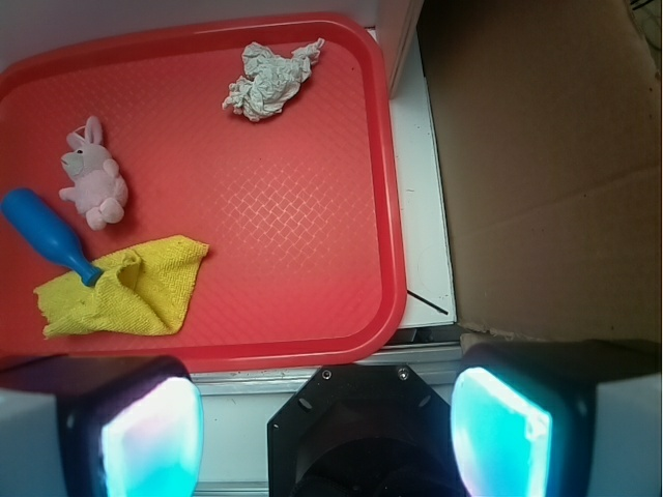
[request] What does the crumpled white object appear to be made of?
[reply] It appears to be made of paper.
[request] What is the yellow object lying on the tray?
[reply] It is a piece of cloth.
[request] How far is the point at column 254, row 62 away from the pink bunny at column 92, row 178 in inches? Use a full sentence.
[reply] The Euclidean distance from the point at column 254, row 62 to the pink bunny at column 92, row 178 measures 6.5 in.
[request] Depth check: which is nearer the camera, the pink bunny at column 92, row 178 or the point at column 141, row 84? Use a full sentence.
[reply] Out of the pink bunny at column 92, row 178 and the point at column 141, row 84, closest to the camera is the pink bunny at column 92, row 178.
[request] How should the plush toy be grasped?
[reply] Gently, around its body.
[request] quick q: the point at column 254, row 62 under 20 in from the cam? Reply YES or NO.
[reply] YES
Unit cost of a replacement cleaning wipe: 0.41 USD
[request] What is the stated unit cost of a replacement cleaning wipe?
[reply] The stated unit cost is 0.41 USD.
